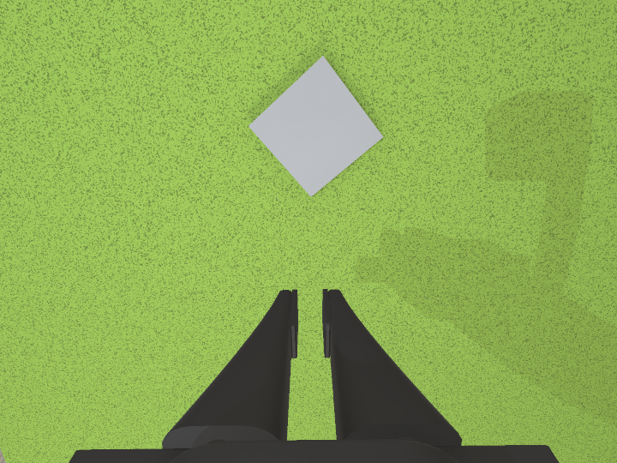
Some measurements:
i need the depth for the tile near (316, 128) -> 23.7 centimeters
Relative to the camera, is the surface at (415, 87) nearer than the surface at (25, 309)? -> yes
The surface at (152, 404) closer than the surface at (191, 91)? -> no
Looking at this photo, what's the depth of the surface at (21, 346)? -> 31.1 centimeters
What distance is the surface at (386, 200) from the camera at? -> 26.7 centimeters
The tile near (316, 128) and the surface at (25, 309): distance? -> 29.8 centimeters
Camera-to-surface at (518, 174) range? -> 26.2 centimeters
